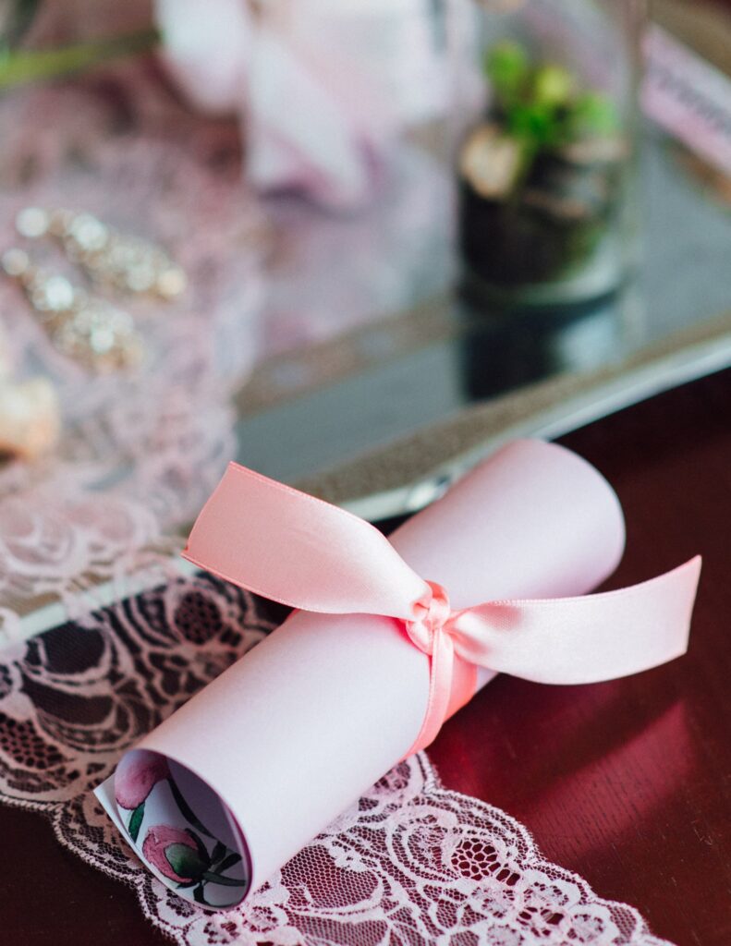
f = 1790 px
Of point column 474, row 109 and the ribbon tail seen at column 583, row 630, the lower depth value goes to the ribbon tail seen at column 583, row 630.
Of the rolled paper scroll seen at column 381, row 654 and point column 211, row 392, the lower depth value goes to the rolled paper scroll seen at column 381, row 654.
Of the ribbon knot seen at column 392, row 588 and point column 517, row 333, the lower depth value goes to the ribbon knot seen at column 392, row 588.
